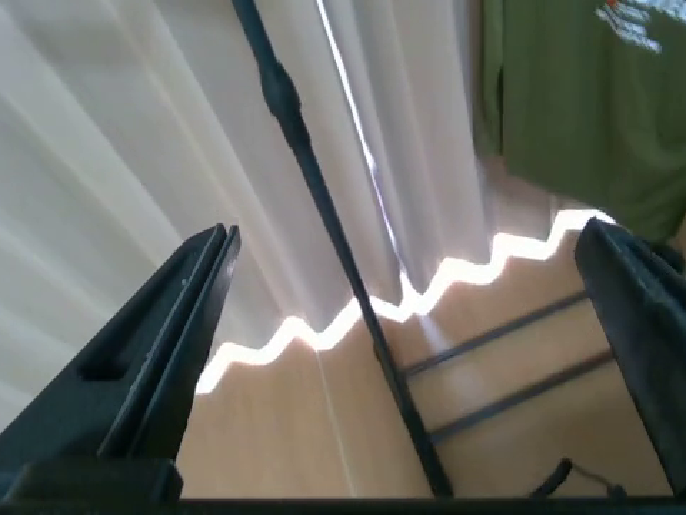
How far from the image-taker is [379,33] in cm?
60.4

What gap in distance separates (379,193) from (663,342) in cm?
69.6

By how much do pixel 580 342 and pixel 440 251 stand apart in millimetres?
345

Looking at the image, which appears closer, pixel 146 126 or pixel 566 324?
pixel 146 126

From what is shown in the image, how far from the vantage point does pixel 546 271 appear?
1033 millimetres

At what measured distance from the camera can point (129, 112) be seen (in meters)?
0.60

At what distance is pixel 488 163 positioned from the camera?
804 millimetres

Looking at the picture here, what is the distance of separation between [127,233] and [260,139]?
0.822 ft

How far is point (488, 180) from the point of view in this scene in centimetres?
83.1

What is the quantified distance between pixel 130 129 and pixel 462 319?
74.1 cm

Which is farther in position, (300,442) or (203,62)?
(300,442)

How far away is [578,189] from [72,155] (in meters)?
0.71

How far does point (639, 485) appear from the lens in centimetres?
74.6

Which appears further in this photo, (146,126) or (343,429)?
(343,429)

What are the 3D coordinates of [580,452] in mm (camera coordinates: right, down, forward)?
(423, 347, 797)

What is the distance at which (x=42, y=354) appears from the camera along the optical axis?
2.799 feet

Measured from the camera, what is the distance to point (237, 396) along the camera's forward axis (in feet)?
3.48

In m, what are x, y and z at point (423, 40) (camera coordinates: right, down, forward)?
(0.109, -0.292, 0.619)

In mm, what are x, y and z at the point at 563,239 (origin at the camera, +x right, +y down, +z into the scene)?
(516, -42, 1056)

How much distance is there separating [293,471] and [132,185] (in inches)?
24.27

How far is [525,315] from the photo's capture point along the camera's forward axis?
0.99 meters
